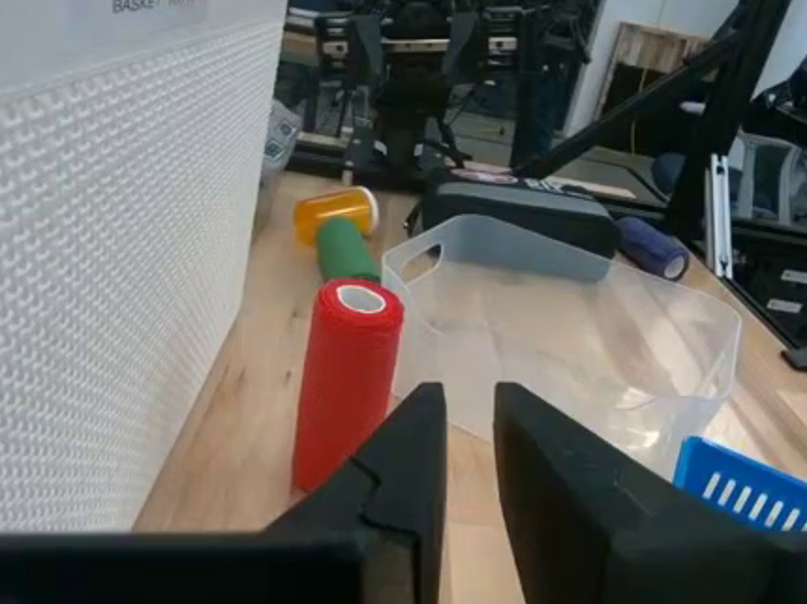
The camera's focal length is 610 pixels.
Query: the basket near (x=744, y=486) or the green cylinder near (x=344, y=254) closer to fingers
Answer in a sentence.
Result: The basket — that one's closer.
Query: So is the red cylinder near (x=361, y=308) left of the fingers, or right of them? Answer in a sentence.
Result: That's left.
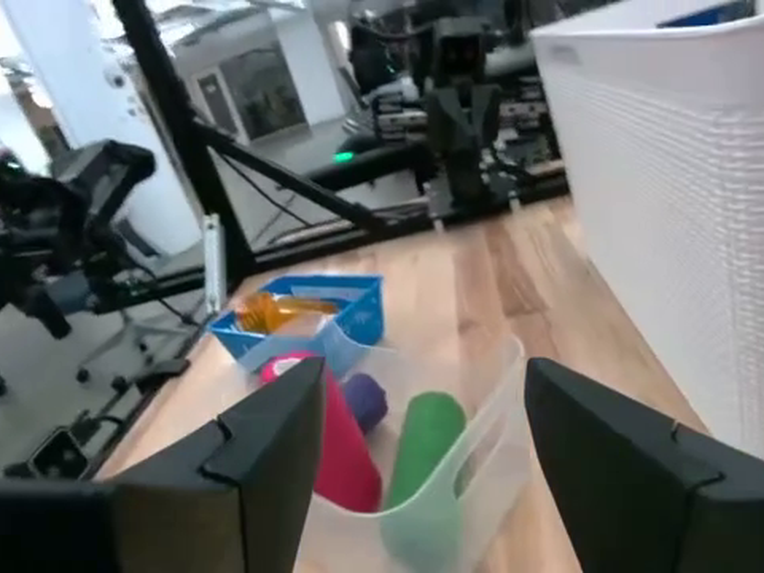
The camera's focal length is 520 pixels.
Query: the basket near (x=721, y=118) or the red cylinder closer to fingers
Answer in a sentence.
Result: The basket — that one's closer.
